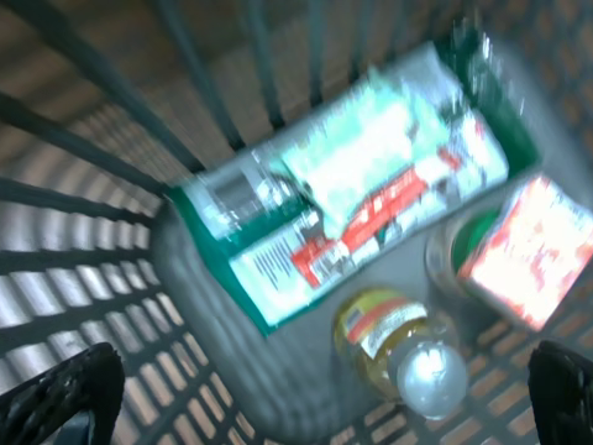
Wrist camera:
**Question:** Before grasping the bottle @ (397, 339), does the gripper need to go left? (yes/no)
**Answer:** No

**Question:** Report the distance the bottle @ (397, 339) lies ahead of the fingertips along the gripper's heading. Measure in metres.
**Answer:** 0.077 metres

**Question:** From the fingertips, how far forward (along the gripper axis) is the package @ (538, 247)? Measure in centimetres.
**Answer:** 13.2 centimetres

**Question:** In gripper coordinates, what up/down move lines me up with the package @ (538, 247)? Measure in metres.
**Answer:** Down: 0.043 metres

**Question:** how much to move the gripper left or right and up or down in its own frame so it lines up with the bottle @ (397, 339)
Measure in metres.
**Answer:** Right: 0.033 metres, then down: 0.062 metres

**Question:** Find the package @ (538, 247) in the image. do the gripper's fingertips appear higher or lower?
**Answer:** Lower

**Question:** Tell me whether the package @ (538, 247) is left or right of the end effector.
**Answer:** Right

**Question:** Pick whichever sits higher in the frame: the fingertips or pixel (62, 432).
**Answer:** The fingertips

